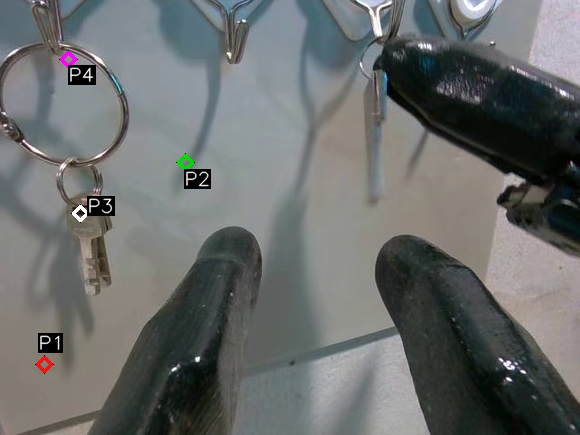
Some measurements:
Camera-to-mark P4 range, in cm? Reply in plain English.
Relative to the camera, mark P4 sits at a depth of 13.0cm.
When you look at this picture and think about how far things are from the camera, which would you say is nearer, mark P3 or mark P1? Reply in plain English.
In the depth comparison of mark P3 and mark P1, the closer one is mark P3.
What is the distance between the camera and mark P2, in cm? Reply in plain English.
In camera coordinates, mark P2 has a depth of 15.7cm.
